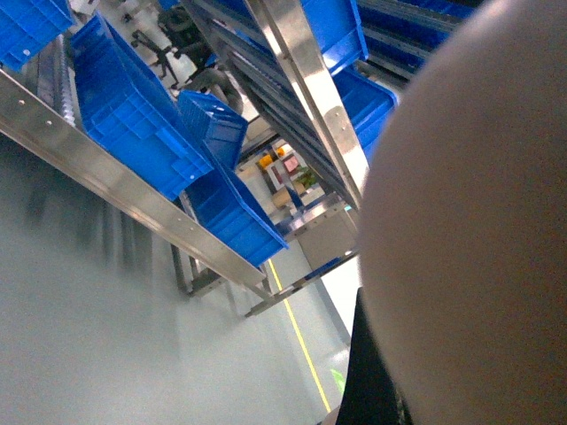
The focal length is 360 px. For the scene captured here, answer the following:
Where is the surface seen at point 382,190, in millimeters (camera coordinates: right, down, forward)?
(17, -5, 67)

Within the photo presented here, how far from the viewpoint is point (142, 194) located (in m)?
0.947

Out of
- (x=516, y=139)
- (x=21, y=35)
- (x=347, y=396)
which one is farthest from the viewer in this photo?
(x=21, y=35)

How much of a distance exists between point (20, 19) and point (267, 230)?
0.868 meters

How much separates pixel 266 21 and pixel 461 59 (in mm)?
799

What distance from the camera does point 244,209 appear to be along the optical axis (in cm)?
123.6

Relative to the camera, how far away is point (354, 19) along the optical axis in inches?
34.39

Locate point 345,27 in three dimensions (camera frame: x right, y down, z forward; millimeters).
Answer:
(130, -474, 884)

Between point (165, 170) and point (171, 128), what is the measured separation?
122 mm

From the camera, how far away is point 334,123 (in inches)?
34.77

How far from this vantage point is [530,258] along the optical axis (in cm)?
4.5

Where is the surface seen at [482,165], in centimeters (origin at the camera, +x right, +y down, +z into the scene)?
(2.6, -0.8, 5.0)

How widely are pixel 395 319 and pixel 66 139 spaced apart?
3.028 feet

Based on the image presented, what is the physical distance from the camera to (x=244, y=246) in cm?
135.5

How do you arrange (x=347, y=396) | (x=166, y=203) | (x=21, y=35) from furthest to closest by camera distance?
(x=166, y=203), (x=21, y=35), (x=347, y=396)

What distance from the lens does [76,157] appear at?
2.711 ft

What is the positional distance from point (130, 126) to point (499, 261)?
0.946 metres

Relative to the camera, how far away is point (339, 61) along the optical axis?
0.907m

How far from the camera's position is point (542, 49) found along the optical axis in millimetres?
48

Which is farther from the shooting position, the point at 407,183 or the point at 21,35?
the point at 21,35

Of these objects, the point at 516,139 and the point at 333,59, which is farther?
the point at 333,59

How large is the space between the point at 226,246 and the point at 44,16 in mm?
792

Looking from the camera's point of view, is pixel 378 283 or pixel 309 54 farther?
pixel 309 54
